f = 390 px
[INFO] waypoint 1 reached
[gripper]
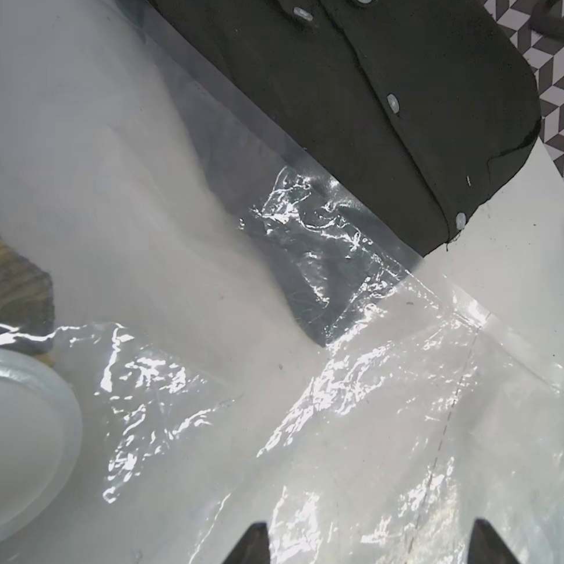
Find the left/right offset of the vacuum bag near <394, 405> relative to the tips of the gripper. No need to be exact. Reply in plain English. Roughly 37mm to the right.
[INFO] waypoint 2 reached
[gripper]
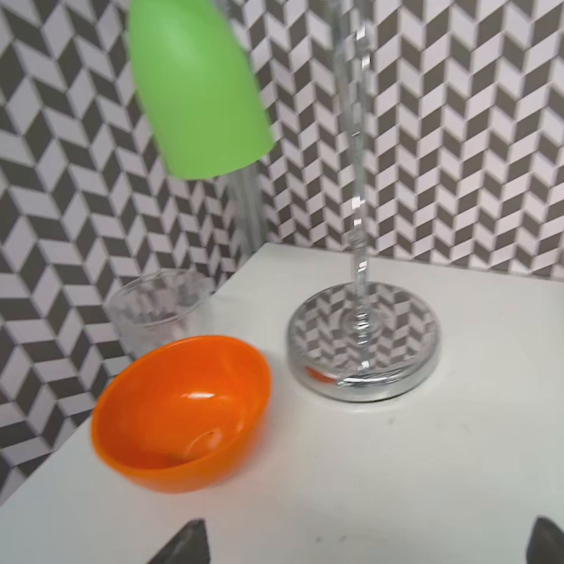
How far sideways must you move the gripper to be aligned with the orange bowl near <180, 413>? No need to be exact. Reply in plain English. Roughly 132mm to the left.
